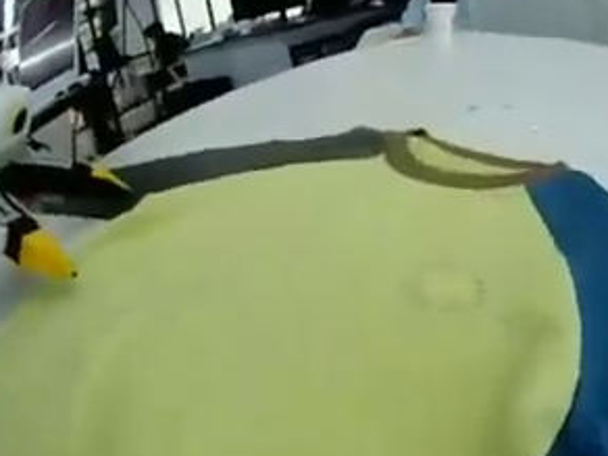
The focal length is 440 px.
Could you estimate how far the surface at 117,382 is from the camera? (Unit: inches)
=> 7.6 inches.
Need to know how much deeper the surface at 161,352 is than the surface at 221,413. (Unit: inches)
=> 1.6 inches.
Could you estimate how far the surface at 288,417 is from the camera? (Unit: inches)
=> 5.9 inches.
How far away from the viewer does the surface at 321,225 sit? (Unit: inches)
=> 10.1 inches.
